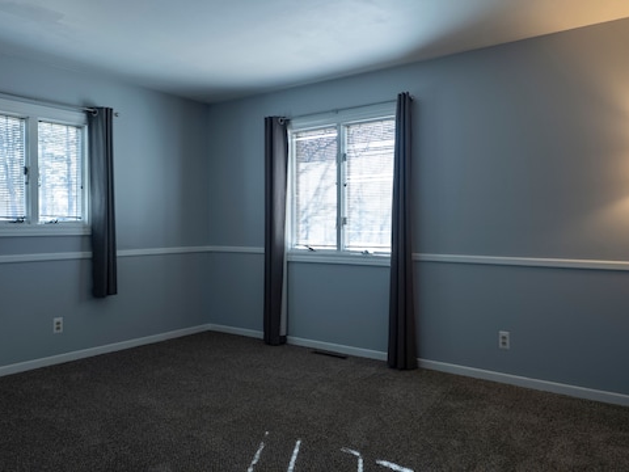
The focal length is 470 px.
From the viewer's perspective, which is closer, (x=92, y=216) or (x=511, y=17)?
(x=511, y=17)

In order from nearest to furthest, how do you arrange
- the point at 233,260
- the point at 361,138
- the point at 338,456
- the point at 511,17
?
the point at 338,456, the point at 511,17, the point at 361,138, the point at 233,260

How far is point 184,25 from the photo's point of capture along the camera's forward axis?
326 centimetres

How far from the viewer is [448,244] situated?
3.69 metres

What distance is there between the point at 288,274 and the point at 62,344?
2.07 m

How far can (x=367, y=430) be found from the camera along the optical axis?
2695 mm

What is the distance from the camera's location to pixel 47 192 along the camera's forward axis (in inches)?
164

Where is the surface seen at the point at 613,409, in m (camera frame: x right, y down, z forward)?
(1.93, 1.12, 2.87)

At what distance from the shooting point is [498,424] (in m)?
2.72

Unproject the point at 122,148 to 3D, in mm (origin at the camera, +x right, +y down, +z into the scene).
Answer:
(-1839, -840, 4642)

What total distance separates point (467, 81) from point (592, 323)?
6.61ft

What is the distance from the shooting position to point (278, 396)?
10.7ft

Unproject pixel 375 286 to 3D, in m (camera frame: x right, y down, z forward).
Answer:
(0.55, 0.45, 4.12)

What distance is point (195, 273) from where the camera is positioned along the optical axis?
17.4 feet

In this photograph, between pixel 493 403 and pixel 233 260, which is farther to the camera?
pixel 233 260

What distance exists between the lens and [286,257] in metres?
4.72

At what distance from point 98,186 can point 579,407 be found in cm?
423

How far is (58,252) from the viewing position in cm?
420

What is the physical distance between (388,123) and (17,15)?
2.75 m

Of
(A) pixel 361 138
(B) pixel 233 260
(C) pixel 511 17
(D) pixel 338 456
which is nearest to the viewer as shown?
(D) pixel 338 456

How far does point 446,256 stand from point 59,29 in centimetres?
327

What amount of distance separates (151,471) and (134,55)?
3.10m
